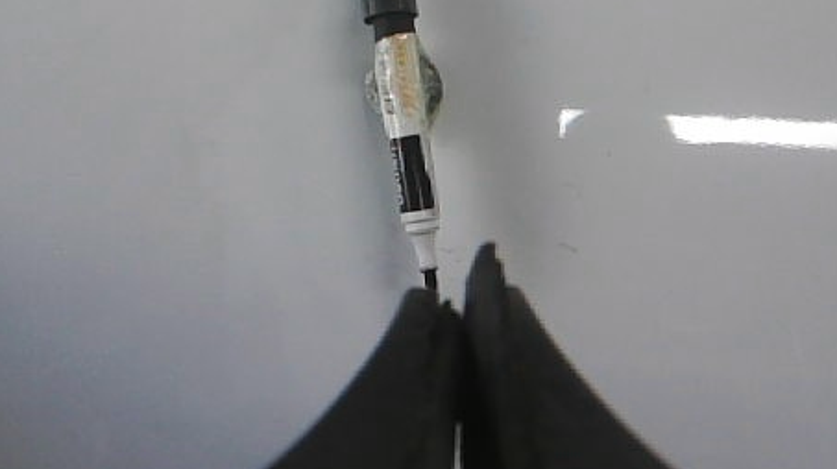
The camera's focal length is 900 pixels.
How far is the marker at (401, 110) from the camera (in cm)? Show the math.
Real size ≈ 1.8 cm
Endpoints: (382, 113), (427, 107)
Apparent size = √((427 − 382)² + (113 − 107)²) = 45 px
Distance = focal length × real size ÷ apparent size = 900 × 1.8 ÷ 45 = 36.0 cm
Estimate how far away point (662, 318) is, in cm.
35.4
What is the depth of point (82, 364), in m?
0.360
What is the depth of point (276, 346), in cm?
35.9
